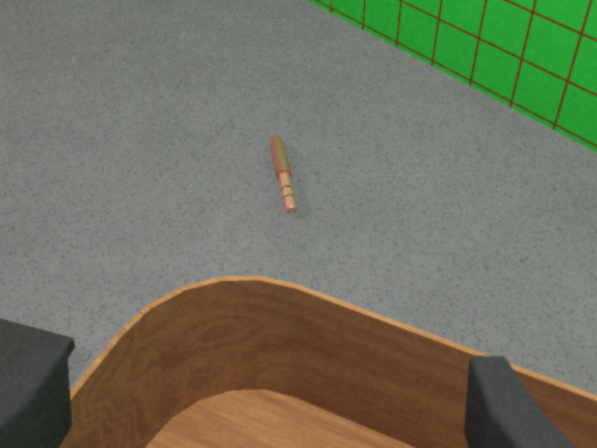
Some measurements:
The actual distance between the plug seen at [283, 172] and the point at [30, 198] is close to 0.144 m.
The actual distance between the point at [170, 68] and the point at [11, 99] is close to 0.106 m.
The actual distance between the point at [297, 49] and the point at [350, 40] is close to 0.042 m.
The actual distance between the point at [269, 197] and the point at [292, 122] is close to 0.071 m.
The z-distance from the camera to the plug seen at [283, 172] is 0.448 m.
The point at [350, 40] has a depth from the camera of 0.564 m.
The scene depth at the point at [170, 68] is 0.536 m.
Comparing the point at [30, 198] with the point at [11, 99], the nearer to the camera is the point at [30, 198].
